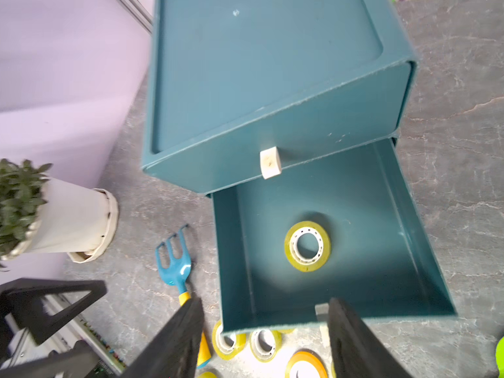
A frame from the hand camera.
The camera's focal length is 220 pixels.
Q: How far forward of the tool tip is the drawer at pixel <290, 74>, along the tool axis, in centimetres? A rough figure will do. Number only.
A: 8
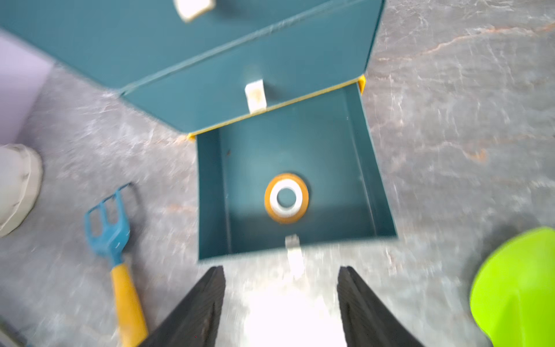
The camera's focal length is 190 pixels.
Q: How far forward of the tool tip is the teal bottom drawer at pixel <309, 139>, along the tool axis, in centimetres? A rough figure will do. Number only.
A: 18
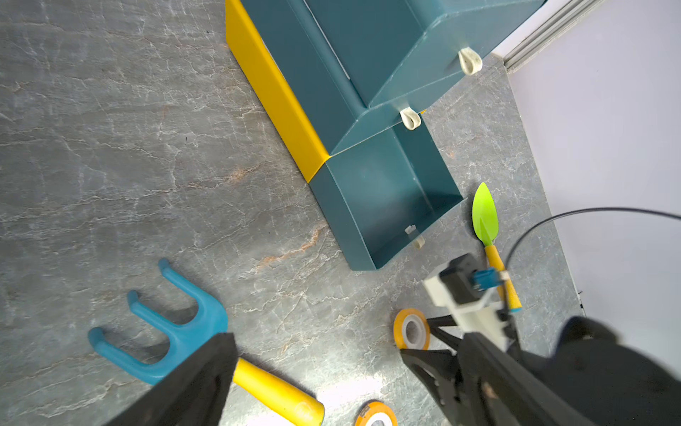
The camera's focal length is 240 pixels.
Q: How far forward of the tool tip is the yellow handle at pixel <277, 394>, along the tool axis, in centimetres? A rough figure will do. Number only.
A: 7
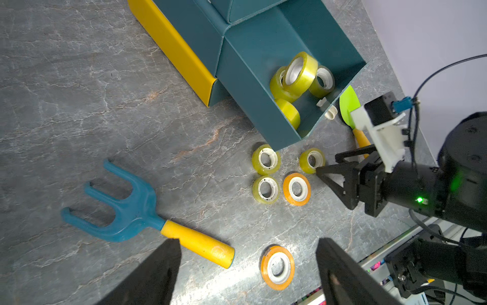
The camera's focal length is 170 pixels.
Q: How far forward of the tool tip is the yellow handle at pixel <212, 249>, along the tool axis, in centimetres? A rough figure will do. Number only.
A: 8
